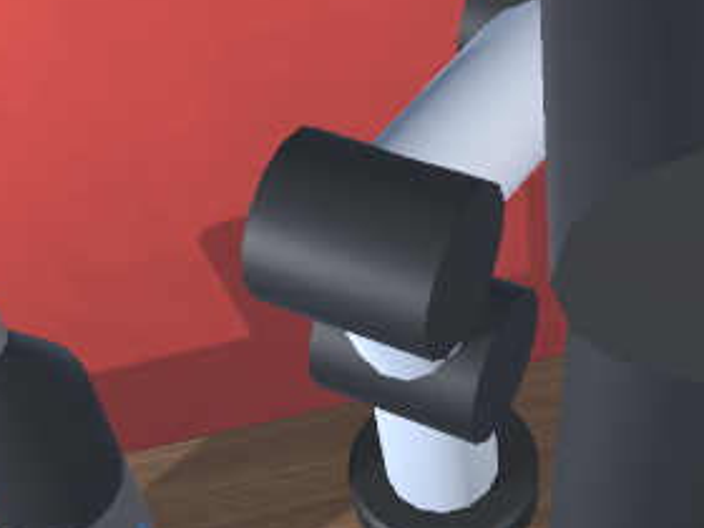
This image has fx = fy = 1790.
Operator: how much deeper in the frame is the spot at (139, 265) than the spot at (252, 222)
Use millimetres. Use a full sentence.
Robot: Behind the spot at (252, 222), at a greater camera distance, sits the spot at (139, 265), by 750 mm.
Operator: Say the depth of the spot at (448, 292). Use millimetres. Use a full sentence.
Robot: From the look of it, the spot at (448, 292) is 855 mm from the camera.
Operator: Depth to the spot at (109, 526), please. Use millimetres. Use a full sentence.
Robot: The distance between the lens and the spot at (109, 526) is 1002 mm.
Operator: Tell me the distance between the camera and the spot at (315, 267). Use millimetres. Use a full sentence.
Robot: Seen from the camera, the spot at (315, 267) lies at a depth of 852 mm.
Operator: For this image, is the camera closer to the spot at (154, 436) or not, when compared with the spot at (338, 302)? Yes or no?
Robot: No
